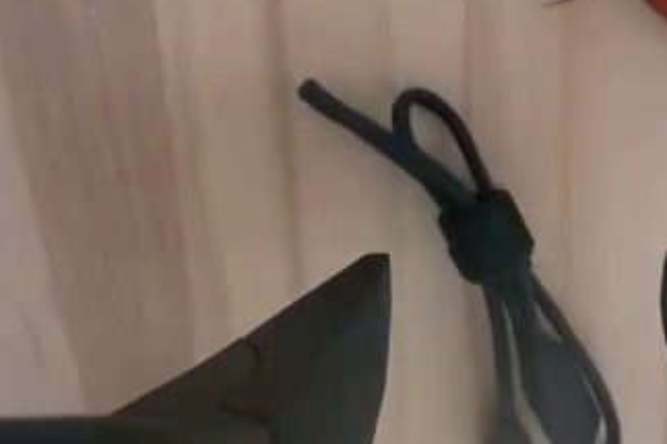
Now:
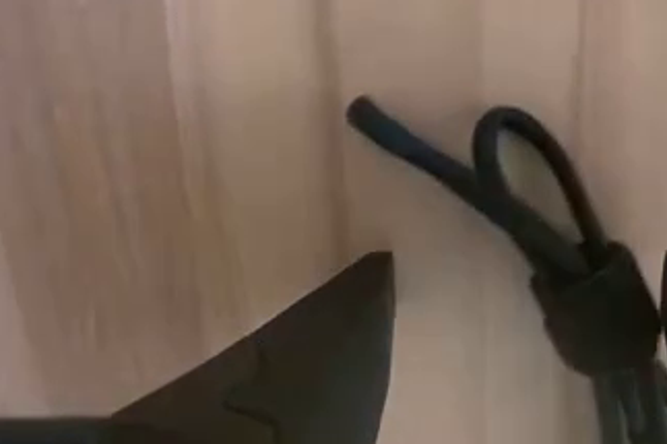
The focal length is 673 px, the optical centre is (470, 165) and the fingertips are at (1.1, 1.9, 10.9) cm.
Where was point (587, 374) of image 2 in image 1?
[477, 283]
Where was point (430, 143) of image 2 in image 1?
[362, 114]
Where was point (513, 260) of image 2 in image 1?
[425, 202]
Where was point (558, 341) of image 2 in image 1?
[458, 262]
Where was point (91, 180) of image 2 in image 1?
[101, 149]
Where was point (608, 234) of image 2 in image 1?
[493, 181]
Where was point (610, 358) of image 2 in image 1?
[491, 268]
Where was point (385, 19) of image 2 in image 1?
[322, 21]
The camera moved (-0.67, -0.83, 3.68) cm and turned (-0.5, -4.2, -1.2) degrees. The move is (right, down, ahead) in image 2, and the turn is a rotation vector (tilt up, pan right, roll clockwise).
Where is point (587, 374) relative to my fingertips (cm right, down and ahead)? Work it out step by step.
In image 1: (477, 283)
Lens distortion: small
Without the rotation = (477, 283) rotated by (0.5, 4.2, 1.2) degrees = (524, 278)
Parallax in y = 278 − 374 = -96 px
Pixels from centre = 278 − 165 = 113 px
Depth = (focal length × move down − pixels from centre × move ahead) ÷ parallax = (673 × (-0.83) − 113 × 3.68) ÷ (-96) = (-558.59 − 415.84) ÷ (-96) = -974.43 ÷ (-96) = 10.2 cm
Right of the camera = (x − centre x) × depth ÷ focal length = (587 − 470) × 10.2 ÷ 673 = 1.8 cm
Down from the camera = (y − centre y) × depth ÷ focal length = (374 − 165) × 10.2 ÷ 673 = 3.2 cm
From the fingertips = (right, down, depth) − fingertips = (1.8, 3.2, 10.2) − (1.1, 1.9, 10.9) = (0.7, 1.3, -0.7) cm
Is that point where the fingertips would close? maybe
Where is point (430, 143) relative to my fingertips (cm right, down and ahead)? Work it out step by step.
In image 1: (362, 114)
Lens distortion: small
Without the rotation = (362, 114) rotated by (0.5, 4.2, 1.2) degrees = (413, 107)
Parallax in y = 107 − 143 = -36 px
Pixels from centre = 107 − 165 = -58 px
Depth = (focal length × move down − pixels from centre × move ahead) ÷ parallax = (673 × (-0.83) − (-58) × 3.68) ÷ (-36) = (-558.59 − (-213.44)) ÷ (-36) = -345.15 ÷ (-36) = 9.6 cm
Right of the camera = (x − centre x) × depth ÷ focal length = (430 − 470) × 9.6 ÷ 673 = -0.6 cm
Down from the camera = (y − centre y) × depth ÷ focal length = (143 − 165) × 9.6 ÷ 673 = -0.3 cm
From the fingertips = (right, down, depth) − fingertips = (-0.6, -0.3, 9.6) − (1.1, 1.9, 10.9) = (-1.7, -2.2, -1.3) cm
Is that point where the fingertips would close? no
